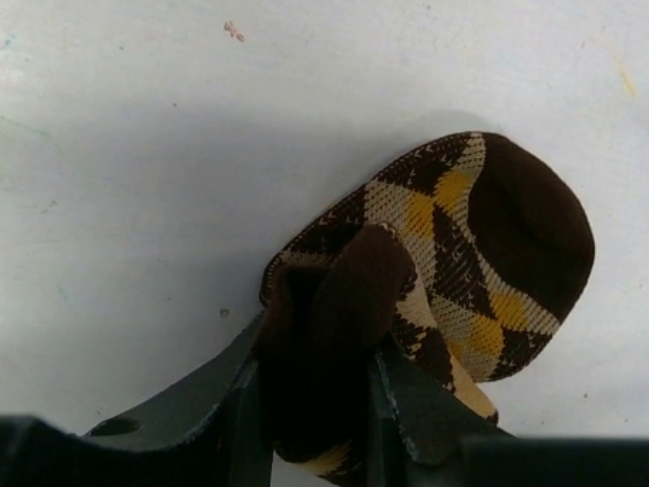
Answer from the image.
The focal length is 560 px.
measured depth of the surface at [91, 43]: 13.2 cm
the surface at [394, 349] distance from lens: 11.5 cm
the surface at [165, 284] depth estimate: 14.9 cm
the surface at [555, 207] compared to the surface at [63, 86], nearer: The surface at [63, 86]
estimated depth of the surface at [490, 221]: 17.6 cm
sensor-to-surface at [335, 298] distance: 12.9 cm
